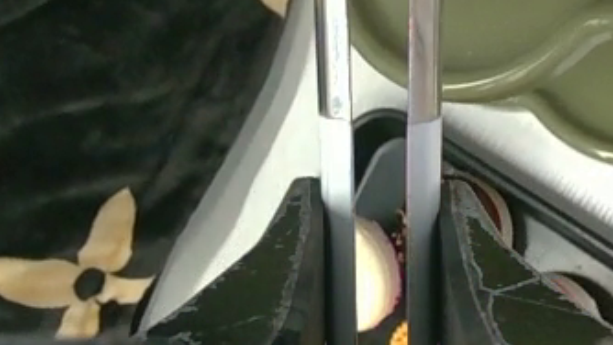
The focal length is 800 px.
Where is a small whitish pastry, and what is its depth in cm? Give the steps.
Location: (375, 250)
Opposite edges: (376, 224), (379, 321)
Size in the image = √((379 − 376)² + (321 − 224)²) = 97 px
Real size ≈ 5.4 cm
Distance = focal length × real size / size in the image = 800 × 5.4 / 97 = 44.5 cm
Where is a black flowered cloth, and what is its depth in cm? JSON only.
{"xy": [2, 61], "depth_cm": 45.0}
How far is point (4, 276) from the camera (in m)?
0.478
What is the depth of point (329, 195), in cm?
12.6
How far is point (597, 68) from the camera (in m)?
0.431
